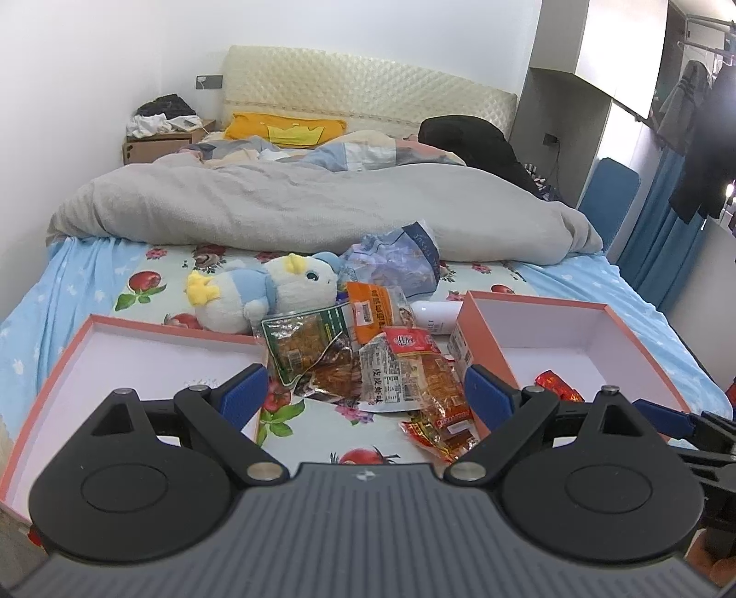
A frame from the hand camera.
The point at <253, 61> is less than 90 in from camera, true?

Yes

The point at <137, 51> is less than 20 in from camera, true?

No

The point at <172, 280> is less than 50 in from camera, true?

Yes

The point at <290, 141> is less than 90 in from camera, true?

Yes

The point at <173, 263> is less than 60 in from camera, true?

Yes

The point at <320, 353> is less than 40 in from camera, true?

Yes

